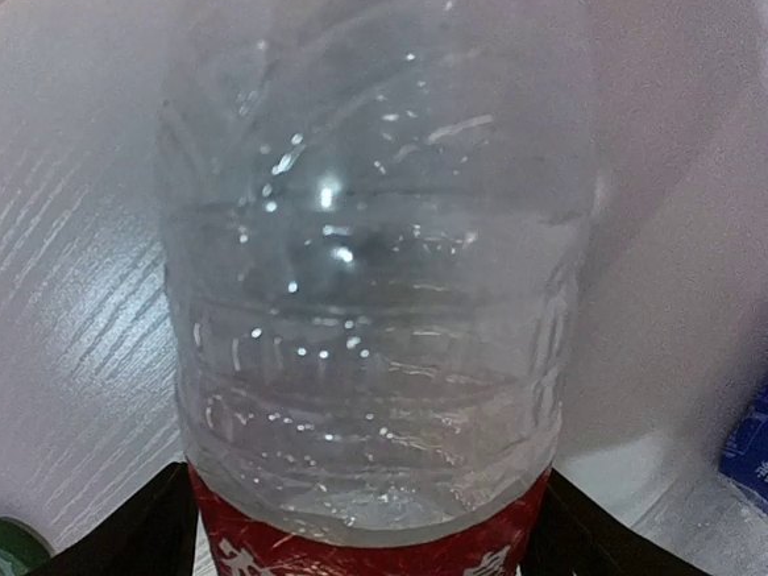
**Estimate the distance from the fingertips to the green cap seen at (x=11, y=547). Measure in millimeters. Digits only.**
134

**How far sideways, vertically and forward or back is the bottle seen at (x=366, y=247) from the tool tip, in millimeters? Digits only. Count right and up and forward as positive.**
(3, 49, 25)

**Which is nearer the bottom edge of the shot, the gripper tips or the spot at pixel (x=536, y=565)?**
the spot at pixel (x=536, y=565)

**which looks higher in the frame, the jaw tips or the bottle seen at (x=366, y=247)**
the bottle seen at (x=366, y=247)

